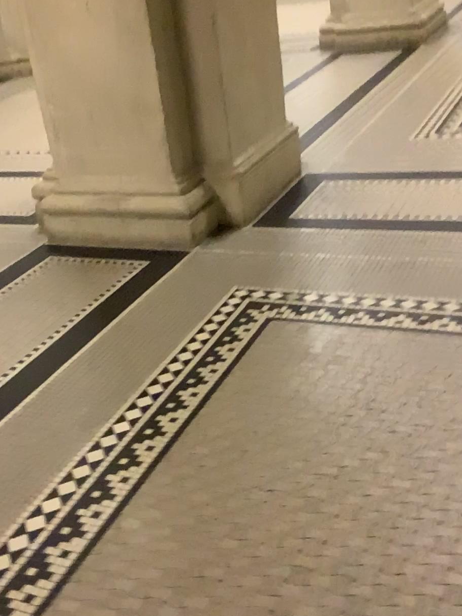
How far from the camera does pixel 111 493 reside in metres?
1.85

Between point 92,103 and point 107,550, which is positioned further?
point 92,103

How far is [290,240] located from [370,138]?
1377mm

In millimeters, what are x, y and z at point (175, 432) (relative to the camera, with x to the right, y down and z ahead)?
(-138, 309, 2032)

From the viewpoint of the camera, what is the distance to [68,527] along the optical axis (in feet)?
5.75

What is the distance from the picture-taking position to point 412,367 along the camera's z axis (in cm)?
217

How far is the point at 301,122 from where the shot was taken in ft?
15.7

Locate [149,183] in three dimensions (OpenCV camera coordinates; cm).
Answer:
(-32, -49, 320)

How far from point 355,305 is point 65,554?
4.00 ft

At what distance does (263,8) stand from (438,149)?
1.08 metres

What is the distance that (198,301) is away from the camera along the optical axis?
2727mm

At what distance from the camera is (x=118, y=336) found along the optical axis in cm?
256

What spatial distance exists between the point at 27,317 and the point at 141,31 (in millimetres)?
1123

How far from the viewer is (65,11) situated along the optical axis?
9.95 ft

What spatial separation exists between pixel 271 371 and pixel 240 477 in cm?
46

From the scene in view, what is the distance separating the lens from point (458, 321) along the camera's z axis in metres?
2.35

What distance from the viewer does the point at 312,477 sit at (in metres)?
1.81

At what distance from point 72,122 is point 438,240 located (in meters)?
1.50

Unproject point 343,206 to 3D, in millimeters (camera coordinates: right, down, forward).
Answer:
(467, -420, 3392)
